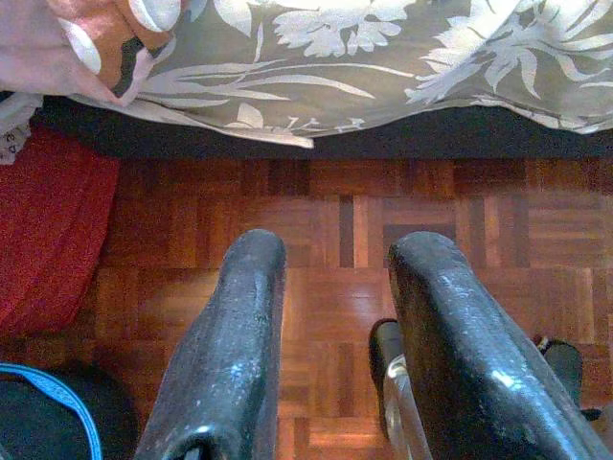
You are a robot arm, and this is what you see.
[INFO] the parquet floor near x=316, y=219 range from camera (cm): 68
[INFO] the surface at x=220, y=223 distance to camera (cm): 69
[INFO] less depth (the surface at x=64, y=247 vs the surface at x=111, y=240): surface at x=64, y=247
